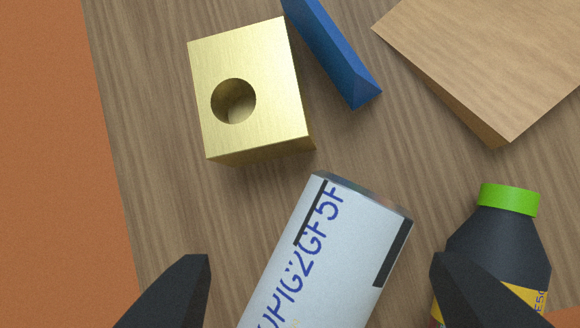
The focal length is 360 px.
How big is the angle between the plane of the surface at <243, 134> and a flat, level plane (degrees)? 0
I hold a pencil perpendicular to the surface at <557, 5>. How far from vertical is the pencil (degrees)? 13
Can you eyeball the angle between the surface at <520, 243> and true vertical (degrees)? 61
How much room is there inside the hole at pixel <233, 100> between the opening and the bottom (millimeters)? 32
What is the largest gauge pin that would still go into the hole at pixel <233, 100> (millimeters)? 28
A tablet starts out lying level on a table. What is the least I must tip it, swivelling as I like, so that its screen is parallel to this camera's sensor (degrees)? 11
